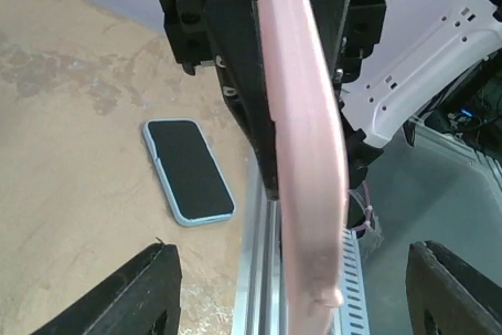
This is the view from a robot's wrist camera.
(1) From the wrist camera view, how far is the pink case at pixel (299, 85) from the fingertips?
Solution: I estimate 4.0 cm.
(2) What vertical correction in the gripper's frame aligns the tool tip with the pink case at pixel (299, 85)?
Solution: It's 3.9 cm up.
